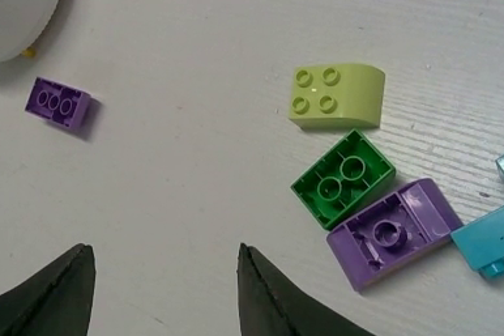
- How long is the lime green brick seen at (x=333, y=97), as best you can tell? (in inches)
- I make the lime green brick seen at (x=333, y=97) about 1.9 inches.
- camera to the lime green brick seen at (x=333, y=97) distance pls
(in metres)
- Maybe 0.283 metres.
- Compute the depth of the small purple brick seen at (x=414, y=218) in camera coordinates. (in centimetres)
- 24.5 centimetres or so.
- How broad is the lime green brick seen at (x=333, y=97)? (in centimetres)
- Somewhere near 3.4 centimetres.
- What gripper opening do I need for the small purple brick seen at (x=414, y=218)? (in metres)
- About 0.033 metres.
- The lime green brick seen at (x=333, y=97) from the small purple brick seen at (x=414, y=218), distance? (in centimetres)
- Estimated: 8.1 centimetres.
